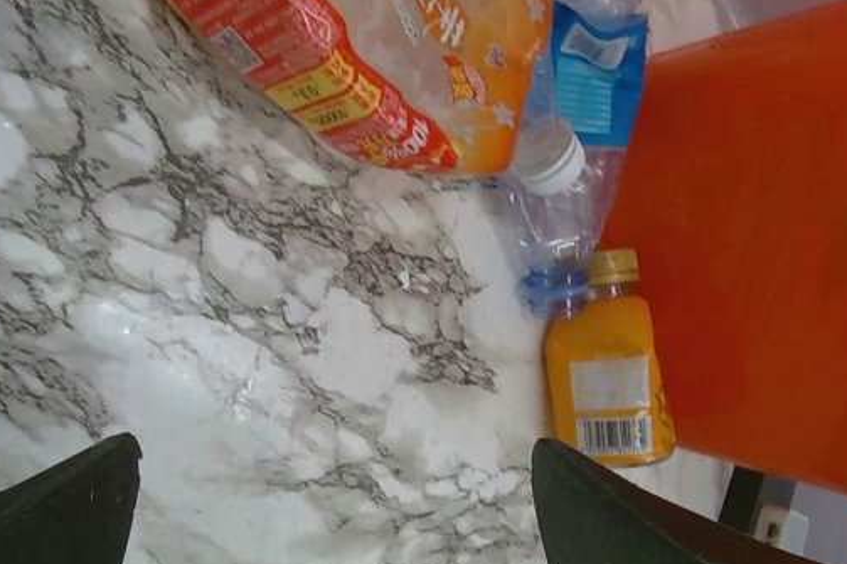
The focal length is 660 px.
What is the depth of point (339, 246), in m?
0.27
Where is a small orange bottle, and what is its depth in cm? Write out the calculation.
Position in the image: (612, 409)
Endpoints: (548, 373), (654, 351)
Size in the image = √((654 - 548)² + (373 - 351)²) = 108 px
Real size ≈ 5.6 cm
Depth = focal length × real size / size in the image = 660 × 5.6 / 108 = 34.2 cm
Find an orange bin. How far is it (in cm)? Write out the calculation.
Position in the image: (756, 209)
Endpoints: (750, 29), (750, 465)
Size in the image = 465 - 29 = 436 px
Real size ≈ 22.8 cm
Depth = focal length × real size / size in the image = 660 × 22.8 / 436 = 34.5 cm
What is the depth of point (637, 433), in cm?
34.3
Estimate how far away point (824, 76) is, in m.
0.29
